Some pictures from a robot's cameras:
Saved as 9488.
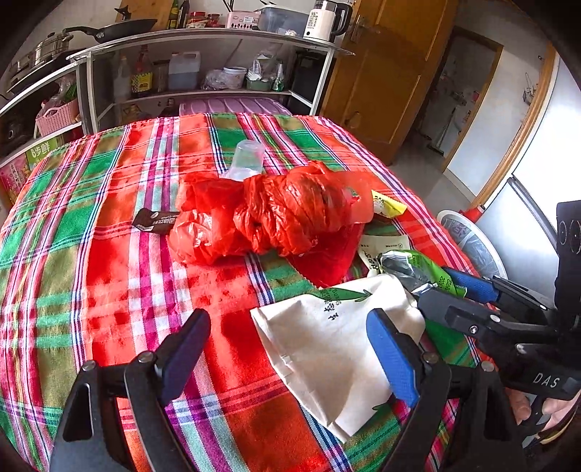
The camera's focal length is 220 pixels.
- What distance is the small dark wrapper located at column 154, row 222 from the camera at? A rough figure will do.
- 148 mm
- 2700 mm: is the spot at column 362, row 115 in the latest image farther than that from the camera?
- no
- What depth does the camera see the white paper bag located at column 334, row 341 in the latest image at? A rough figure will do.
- 109 mm
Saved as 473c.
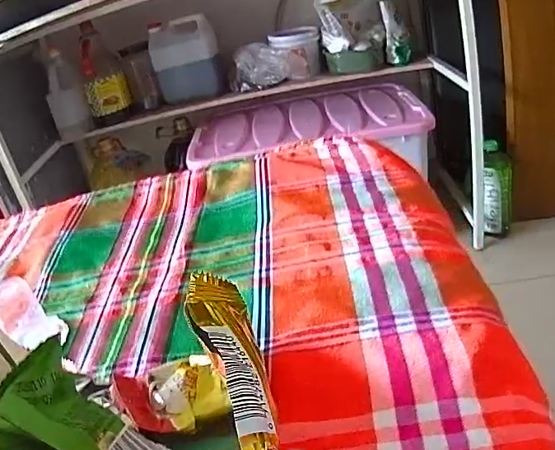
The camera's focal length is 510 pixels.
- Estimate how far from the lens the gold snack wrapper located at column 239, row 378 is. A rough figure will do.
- 118 mm
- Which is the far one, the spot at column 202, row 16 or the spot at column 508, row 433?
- the spot at column 202, row 16
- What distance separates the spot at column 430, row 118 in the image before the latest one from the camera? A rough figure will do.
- 2317 mm
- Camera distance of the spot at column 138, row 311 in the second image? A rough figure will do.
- 278 mm
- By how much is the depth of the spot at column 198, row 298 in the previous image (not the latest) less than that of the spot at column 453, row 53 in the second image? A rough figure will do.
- 986 mm
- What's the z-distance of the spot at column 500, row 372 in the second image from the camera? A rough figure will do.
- 189 mm
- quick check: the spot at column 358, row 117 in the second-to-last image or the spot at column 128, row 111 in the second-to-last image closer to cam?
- the spot at column 128, row 111 in the second-to-last image
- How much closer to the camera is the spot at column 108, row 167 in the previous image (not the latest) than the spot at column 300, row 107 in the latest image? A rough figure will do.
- 1031 mm
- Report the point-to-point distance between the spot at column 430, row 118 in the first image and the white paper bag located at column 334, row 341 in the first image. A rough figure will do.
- 3584 mm
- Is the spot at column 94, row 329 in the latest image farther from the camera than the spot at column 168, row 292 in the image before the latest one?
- yes
